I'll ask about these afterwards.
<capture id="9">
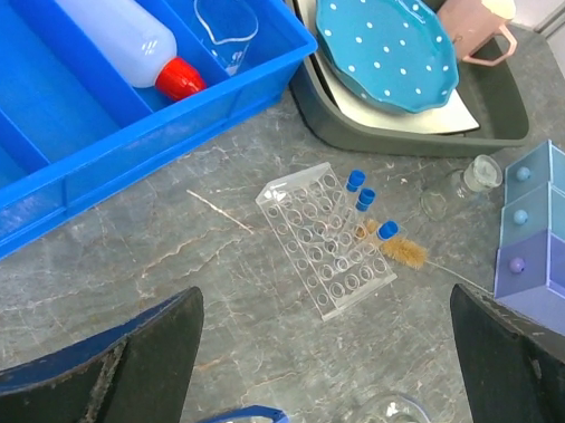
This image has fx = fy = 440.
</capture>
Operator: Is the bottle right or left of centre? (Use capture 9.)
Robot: right
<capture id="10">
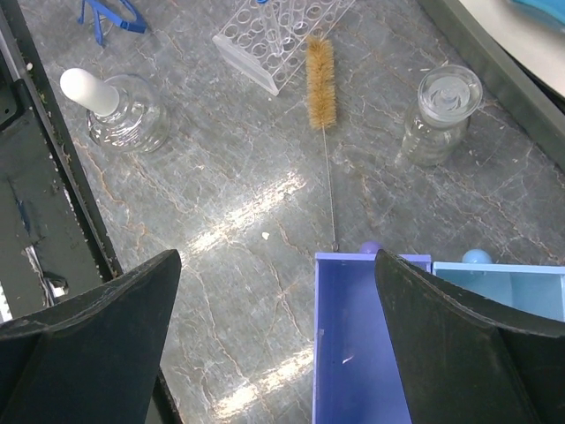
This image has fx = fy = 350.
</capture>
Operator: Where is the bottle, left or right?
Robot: right
